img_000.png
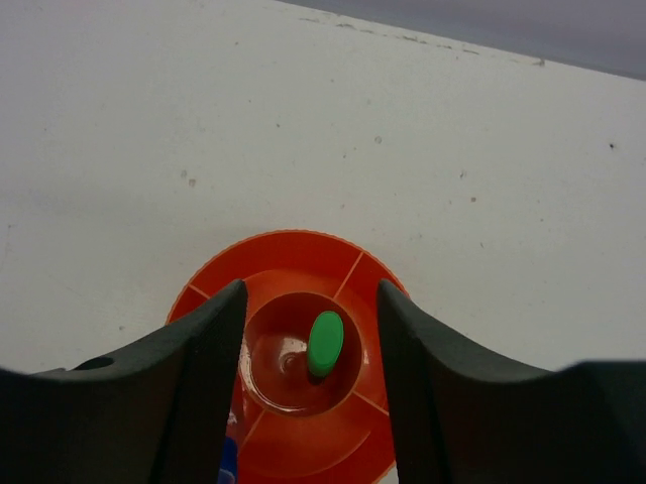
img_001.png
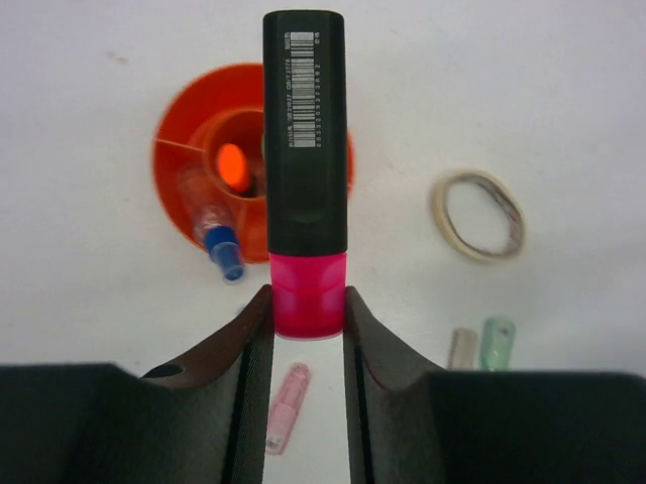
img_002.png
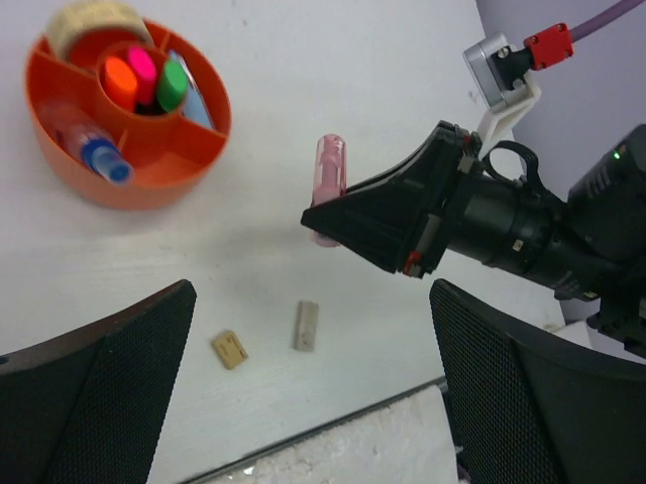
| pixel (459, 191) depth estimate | 24 centimetres |
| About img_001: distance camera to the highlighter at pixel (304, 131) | 12 centimetres |
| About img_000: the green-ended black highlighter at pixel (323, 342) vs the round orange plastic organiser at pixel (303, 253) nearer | the green-ended black highlighter |
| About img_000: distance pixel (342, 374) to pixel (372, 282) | 7 centimetres |
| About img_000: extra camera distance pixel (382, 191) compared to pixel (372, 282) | 12 centimetres |
